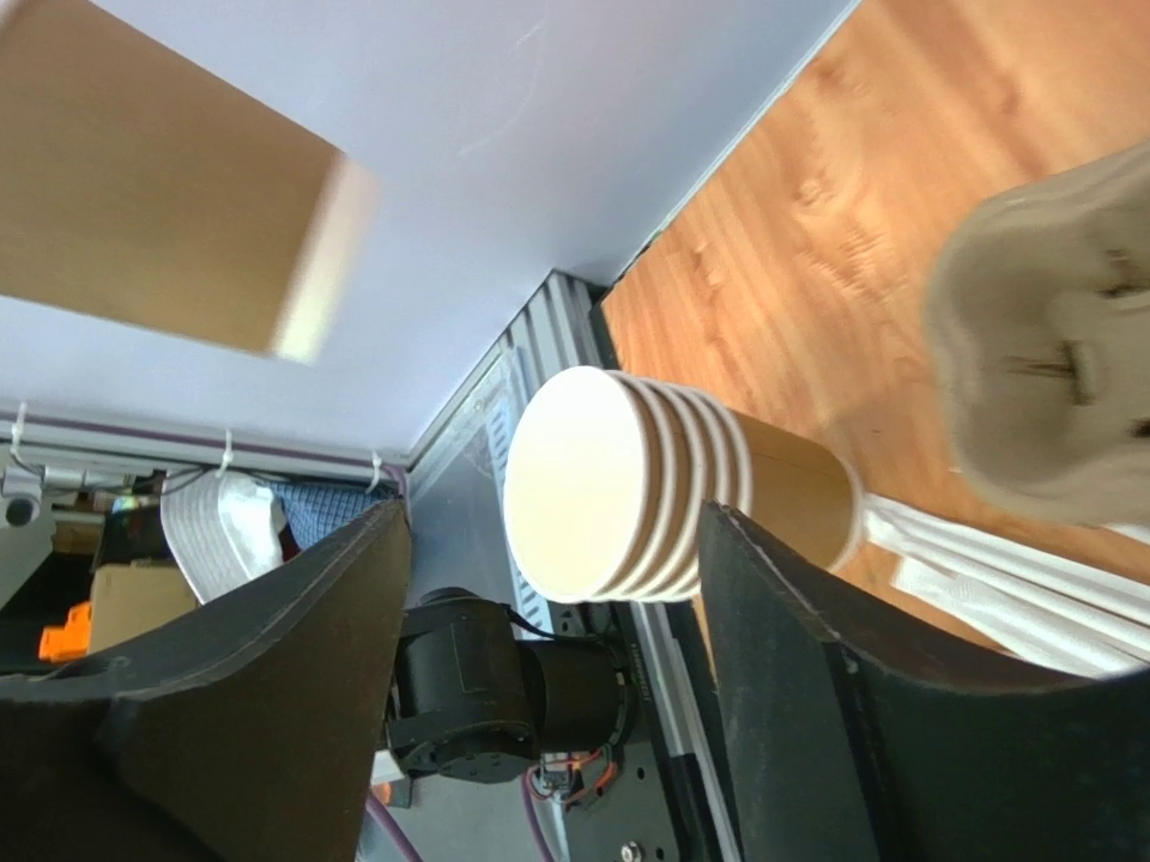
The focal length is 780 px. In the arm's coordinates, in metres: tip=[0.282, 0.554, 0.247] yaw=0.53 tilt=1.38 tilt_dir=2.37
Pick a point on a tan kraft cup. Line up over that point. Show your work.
Tan kraft cup: at (139, 205)
Where the gripper would land: (1060, 600)
Offset right in the picture ≈ -0.065 m
Offset up in the picture ≈ 0.081 m
Picture right, in the arm's axes = (cos(yaw), sin(yaw)) = (cos(0.53), sin(0.53)) = (0.863, 0.506)
Picture up, in the arm's axes = (-sin(yaw), cos(yaw)) = (-0.506, 0.863)
Move = offset right × picture right + offset up × picture up = -0.065 × (0.863, 0.506) + 0.081 × (-0.506, 0.863) = (-0.097, 0.037) m
Target = tip + move = (0.282, 0.554) + (-0.097, 0.037) = (0.185, 0.591) m
Distance to move = √((-0.097)² + 0.037²) = 0.104 m
Lined up to begin with (within 0.02 m)? 0.104 ≥ 0.02, so no
